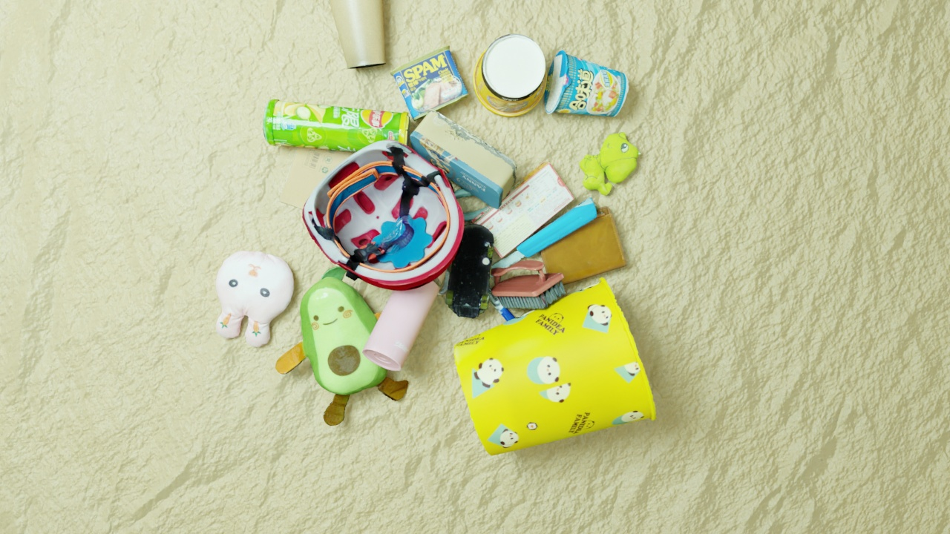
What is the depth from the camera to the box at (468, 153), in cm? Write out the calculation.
Opposite edges: (416, 126), (510, 190)
Physical size across the view: about 17.5 cm
Size in the image = sqrt((510 - 416)^2 + (190 - 126)^2) = 114 px
Focal length: about 680 px
Distance from the camera = focal length * physical size / size in the image = 680 * 17.5 / 114 = 104.4 cm
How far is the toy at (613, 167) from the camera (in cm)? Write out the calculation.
Opposite edges: (584, 187), (633, 144)
Physical size across the view: about 10.6 cm
Size in the image = sqrt((633 - 584)^2 + (187 - 144)^2) = 65 px
Distance from the camera = focal length * physical size / size in the image = 680 * 10.6 / 65 = 110.9 cm
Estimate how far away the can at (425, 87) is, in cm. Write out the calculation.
Opposite edges: (401, 95), (457, 70)
Physical size across the view: about 9.7 cm
Size in the image = sqrt((457 - 401)^2 + (95 - 70)^2) = 61 px
Distance from the camera = focal length * physical size / size in the image = 680 * 9.7 / 61 = 108.1 cm
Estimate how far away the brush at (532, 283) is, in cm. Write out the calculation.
Opposite edges: (491, 289), (564, 289)
Physical size across the view: about 11.5 cm
Size in the image = 564 - 491 = 73 px
Distance from the camera = focal length * physical size / size in the image = 680 * 11.5 / 73 = 107.1 cm
